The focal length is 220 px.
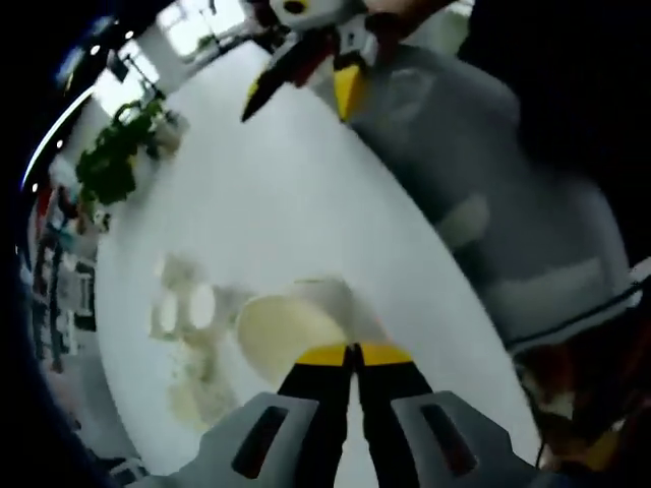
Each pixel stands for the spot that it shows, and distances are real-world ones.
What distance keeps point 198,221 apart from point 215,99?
56.3 cm

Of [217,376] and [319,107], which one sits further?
[319,107]

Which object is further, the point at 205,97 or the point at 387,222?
the point at 205,97

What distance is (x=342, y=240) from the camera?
26.9 centimetres

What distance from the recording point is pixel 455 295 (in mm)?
224

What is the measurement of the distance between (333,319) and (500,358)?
0.23m

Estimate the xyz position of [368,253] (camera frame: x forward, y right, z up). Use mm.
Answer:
(258, 24, -4)

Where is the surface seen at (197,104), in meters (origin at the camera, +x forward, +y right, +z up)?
(0.566, -0.611, 0.593)

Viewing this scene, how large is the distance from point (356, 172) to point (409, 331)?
22.2cm

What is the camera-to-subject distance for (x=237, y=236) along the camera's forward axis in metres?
0.30

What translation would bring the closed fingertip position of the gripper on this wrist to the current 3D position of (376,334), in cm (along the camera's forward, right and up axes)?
(10.4, 3.5, -4.5)

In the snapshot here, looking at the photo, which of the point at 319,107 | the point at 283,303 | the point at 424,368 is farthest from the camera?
the point at 319,107

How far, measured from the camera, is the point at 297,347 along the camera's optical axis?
0.346ft

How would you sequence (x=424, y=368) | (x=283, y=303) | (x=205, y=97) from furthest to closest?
(x=205, y=97), (x=424, y=368), (x=283, y=303)

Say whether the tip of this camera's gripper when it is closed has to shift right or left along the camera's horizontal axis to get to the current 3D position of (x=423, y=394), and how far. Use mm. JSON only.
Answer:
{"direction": "right", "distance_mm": 28}

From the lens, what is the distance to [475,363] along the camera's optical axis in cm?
19.5

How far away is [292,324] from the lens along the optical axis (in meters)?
0.11

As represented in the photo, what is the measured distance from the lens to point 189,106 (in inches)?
23.42

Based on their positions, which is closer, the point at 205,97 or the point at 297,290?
the point at 297,290

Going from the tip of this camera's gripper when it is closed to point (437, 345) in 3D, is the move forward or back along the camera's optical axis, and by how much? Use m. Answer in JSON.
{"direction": "forward", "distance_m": 0.088}

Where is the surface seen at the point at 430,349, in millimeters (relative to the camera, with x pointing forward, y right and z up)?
(212, 92, -111)

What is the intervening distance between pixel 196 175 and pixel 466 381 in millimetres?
613

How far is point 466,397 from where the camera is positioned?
0.605 feet

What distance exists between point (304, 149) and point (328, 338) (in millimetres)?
316

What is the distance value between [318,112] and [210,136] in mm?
317

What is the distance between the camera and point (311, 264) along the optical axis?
267mm

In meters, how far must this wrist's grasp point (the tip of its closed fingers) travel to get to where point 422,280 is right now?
0.14
